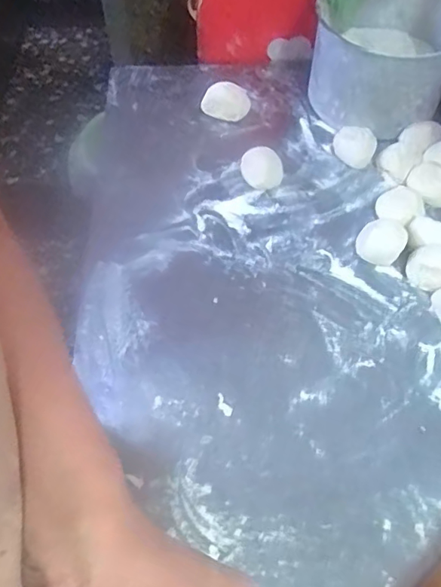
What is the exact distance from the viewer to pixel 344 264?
0.646 meters

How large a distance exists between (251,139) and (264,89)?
0.494 feet

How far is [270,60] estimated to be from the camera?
862mm

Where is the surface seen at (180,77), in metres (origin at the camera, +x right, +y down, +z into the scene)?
(-0.067, -0.362, 0.856)

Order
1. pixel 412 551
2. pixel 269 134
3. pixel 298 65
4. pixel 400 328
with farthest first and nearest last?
1. pixel 298 65
2. pixel 269 134
3. pixel 400 328
4. pixel 412 551

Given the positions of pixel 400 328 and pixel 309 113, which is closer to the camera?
pixel 400 328

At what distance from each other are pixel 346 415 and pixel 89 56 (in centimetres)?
216.7

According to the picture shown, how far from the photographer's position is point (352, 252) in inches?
25.54

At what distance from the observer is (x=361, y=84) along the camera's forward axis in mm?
685

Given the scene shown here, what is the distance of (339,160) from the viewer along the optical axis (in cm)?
73.6

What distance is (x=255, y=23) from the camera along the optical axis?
2.829 feet

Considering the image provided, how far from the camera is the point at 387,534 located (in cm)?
48.0

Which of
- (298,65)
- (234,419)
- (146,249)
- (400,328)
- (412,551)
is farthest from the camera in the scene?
(298,65)

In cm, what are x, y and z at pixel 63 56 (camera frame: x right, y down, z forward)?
(-70.0, -106.0, 227.1)

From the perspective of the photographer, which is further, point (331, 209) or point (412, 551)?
point (331, 209)

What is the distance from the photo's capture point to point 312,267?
64.5 centimetres

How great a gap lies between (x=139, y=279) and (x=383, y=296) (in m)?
0.298

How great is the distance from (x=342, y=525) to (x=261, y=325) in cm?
22.6

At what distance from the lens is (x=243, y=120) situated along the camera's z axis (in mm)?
780

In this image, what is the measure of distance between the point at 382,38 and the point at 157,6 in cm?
75.1

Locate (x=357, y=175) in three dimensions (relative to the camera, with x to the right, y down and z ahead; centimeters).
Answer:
(19.4, -16.8, 72.4)

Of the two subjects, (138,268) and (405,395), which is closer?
(405,395)
